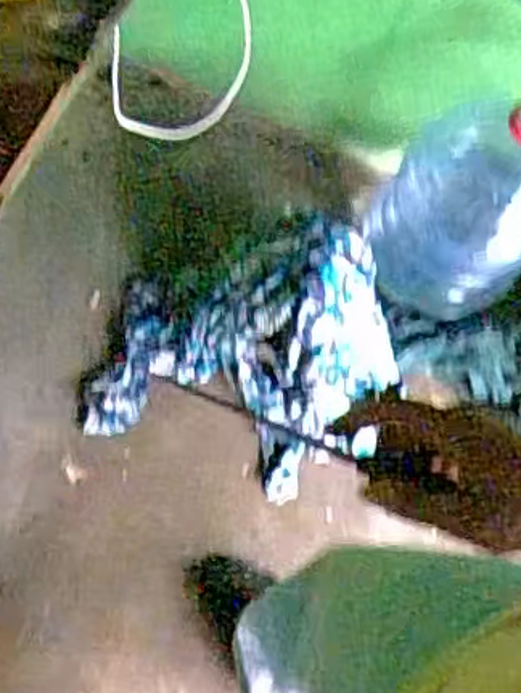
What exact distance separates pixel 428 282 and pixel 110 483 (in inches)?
22.66

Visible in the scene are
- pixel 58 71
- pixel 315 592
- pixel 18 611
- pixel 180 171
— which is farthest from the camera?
pixel 180 171

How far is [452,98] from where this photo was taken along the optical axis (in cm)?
146.0

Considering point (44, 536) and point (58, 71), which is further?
point (44, 536)

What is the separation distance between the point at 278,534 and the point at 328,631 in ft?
1.283

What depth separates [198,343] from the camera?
141.5 cm

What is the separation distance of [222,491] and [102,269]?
398 millimetres

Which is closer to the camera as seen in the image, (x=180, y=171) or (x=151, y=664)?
(x=151, y=664)

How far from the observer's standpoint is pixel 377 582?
97.7cm

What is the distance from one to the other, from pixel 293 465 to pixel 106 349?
339 mm

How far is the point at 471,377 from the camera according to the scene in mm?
1487

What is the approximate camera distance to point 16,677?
1255 mm

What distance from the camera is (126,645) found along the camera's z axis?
130.1 centimetres

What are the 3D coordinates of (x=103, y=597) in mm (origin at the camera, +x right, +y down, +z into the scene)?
(-224, 353, 1319)

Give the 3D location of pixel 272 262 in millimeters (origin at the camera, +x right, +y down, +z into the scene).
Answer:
(15, -118, 1305)

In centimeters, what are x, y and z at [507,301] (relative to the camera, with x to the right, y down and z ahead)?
(36.7, -7.1, 145.2)

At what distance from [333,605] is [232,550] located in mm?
398

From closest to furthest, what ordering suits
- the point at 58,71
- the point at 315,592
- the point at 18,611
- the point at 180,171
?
the point at 58,71 → the point at 315,592 → the point at 18,611 → the point at 180,171

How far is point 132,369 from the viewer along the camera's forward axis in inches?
55.34

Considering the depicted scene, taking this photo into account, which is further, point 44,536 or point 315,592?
point 44,536

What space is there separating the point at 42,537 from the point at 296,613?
47.3cm

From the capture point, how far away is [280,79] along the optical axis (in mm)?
1429

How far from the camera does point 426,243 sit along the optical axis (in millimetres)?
1498
